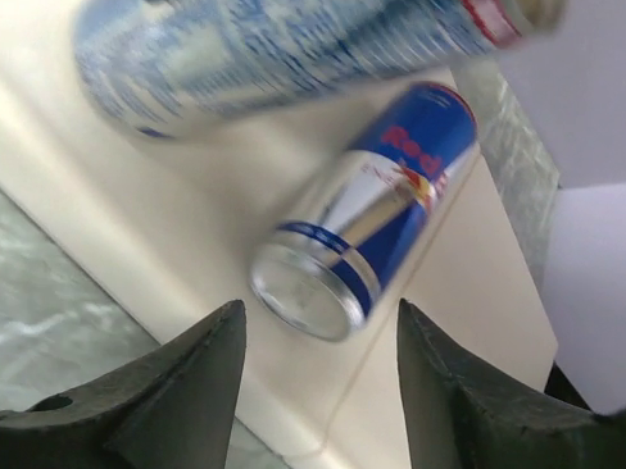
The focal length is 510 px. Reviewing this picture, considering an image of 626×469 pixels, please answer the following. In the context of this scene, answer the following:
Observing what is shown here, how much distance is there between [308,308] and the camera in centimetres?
20.4

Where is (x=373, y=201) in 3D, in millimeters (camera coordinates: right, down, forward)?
(24, -13, 201)

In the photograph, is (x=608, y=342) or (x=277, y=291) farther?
(x=608, y=342)

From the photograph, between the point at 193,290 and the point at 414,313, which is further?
the point at 193,290

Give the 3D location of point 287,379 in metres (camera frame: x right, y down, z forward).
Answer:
(-0.011, 0.065, 0.224)

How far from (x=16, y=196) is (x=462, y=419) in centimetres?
15.9

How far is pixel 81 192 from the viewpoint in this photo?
0.165 meters

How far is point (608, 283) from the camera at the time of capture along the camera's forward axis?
496 mm

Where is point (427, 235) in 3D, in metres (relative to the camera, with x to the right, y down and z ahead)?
(0.071, 0.000, 0.311)

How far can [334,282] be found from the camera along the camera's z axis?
18.5cm

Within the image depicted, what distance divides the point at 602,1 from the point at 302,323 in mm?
365

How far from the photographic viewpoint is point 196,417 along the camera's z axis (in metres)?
0.100

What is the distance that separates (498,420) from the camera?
6.2cm

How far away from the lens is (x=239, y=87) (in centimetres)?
12.9

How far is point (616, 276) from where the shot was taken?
0.495 meters

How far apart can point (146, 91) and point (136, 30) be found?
0.053 feet

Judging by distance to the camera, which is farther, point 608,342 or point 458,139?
point 608,342

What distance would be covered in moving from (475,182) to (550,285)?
238 mm

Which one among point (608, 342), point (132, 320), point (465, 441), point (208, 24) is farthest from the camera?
point (608, 342)

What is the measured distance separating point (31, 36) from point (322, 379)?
0.178m

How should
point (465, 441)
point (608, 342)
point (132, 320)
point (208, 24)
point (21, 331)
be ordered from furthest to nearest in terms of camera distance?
1. point (608, 342)
2. point (132, 320)
3. point (21, 331)
4. point (208, 24)
5. point (465, 441)

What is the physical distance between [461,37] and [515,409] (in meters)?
0.067

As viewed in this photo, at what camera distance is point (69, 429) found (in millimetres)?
58
